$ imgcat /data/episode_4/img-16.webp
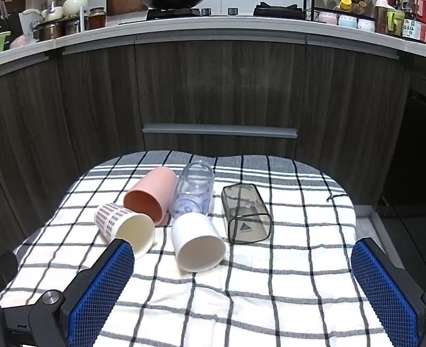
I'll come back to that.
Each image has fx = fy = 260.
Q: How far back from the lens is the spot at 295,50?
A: 76.8 centimetres
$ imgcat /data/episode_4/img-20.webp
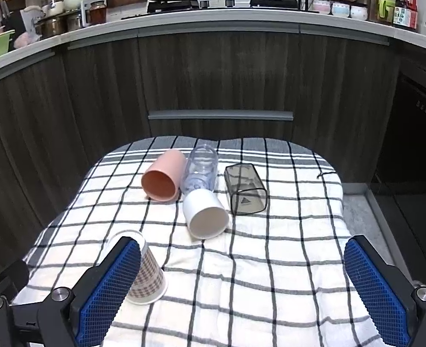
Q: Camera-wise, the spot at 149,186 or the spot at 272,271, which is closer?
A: the spot at 272,271
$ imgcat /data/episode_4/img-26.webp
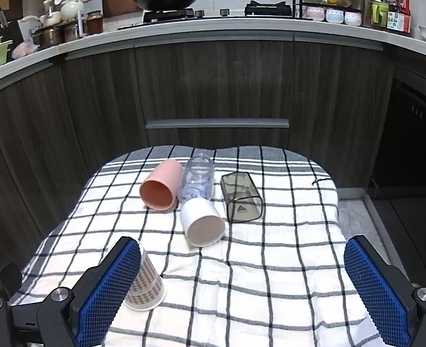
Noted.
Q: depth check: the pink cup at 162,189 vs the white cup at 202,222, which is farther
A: the pink cup
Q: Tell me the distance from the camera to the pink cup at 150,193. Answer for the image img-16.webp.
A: 40.6 centimetres
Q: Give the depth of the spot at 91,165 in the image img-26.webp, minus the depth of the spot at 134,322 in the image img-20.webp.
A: 93.2 centimetres
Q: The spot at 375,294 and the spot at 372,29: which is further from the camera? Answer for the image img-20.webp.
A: the spot at 372,29
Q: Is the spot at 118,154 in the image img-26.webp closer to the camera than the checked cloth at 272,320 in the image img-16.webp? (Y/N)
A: N
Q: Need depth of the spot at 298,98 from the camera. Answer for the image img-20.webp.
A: 93.5 centimetres
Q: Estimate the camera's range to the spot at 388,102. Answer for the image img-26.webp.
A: 83.4 centimetres
